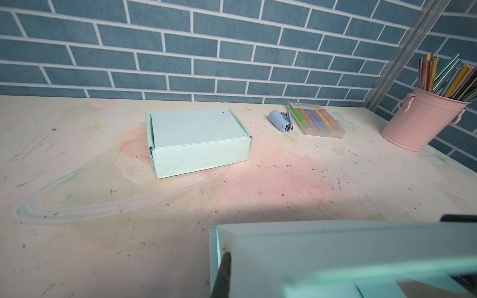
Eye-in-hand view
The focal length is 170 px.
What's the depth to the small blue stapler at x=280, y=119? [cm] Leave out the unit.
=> 38.4
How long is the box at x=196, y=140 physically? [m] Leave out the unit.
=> 0.156
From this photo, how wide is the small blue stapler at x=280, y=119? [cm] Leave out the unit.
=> 5.0
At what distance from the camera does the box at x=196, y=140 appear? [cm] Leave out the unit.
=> 24.7
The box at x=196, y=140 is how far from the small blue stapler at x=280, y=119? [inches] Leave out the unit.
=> 8.8
